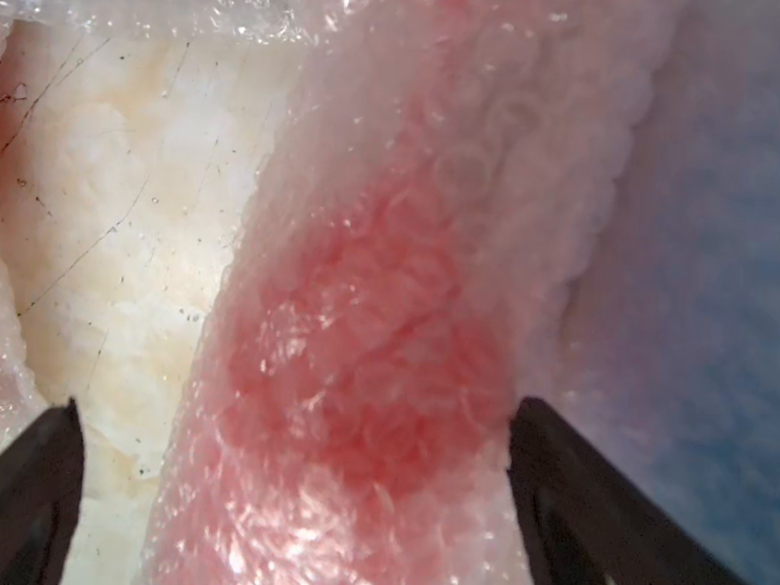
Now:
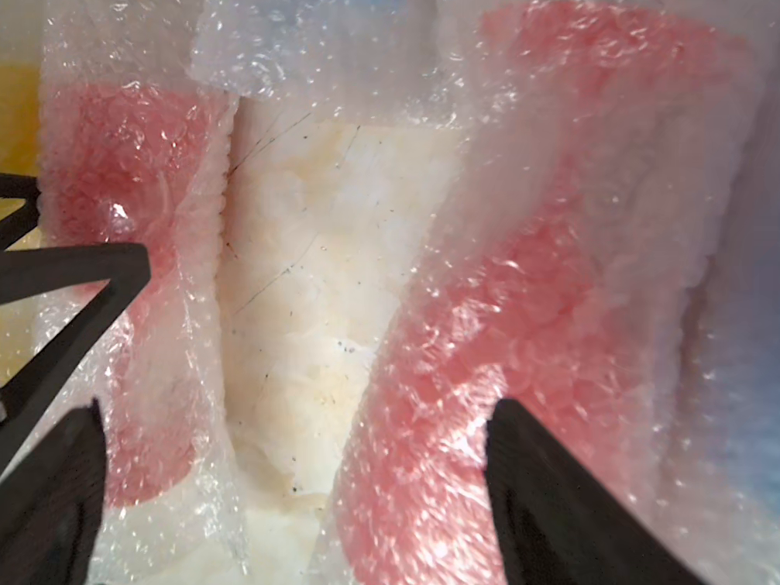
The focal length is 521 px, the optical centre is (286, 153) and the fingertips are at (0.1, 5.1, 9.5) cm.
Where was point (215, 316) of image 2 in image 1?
[7, 283]
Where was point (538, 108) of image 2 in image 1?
[380, 22]
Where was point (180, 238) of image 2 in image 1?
out of view
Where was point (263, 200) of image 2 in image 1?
[75, 141]
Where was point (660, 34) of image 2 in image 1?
out of view
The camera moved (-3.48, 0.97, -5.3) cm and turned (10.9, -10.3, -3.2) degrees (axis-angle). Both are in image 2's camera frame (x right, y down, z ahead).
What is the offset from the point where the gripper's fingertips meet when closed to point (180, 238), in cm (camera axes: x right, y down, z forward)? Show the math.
Same point in image 1: out of view, so can't triangulate
Depth by eye: about 23.9 cm
Right of the camera: about -4.8 cm
Down from the camera: about 3.6 cm
From the fingertips = (right, down, depth) - fingertips = (-4.8, 3.6, 23.9) - (0.1, 5.1, 9.5) = (-4.9, -1.5, 14.4) cm
Is that point where the fingertips would close? no
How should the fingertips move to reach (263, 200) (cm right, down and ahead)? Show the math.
Same point in image 1: (75, 141)
Lens distortion: small
With the camera's turn undone = (75, 141) rotated by (-10.9, 10.3, 3.2) degrees = (174, 230)
Disparity in x = 174 - 263 = -89 px
Pixels from centre = 174 - 286 = -112 px
Depth = (focal length * move right - pixels from centre * move ahead) / disparity = (521 * (-3.48) - (-112) * (-5.3)) / (-89) = (-1813.08 - 593.6) / (-89) = -2406.68 / (-89) = 27.0 cm
Right of the camera = (x - centre x) * depth / focal length = (263 - 286) * 27.0 / 521 = -1.2 cm
Down from the camera = (y - centre y) * depth / focal length = (200 - 153) * 27.0 / 521 = 2.4 cm
From the fingertips = (right, down, depth) - fingertips = (-1.2, 2.4, 27.0) - (0.1, 5.1, 9.5) = (-1.3, -2.7, 17.5) cm
Is that point where the fingertips would close? no
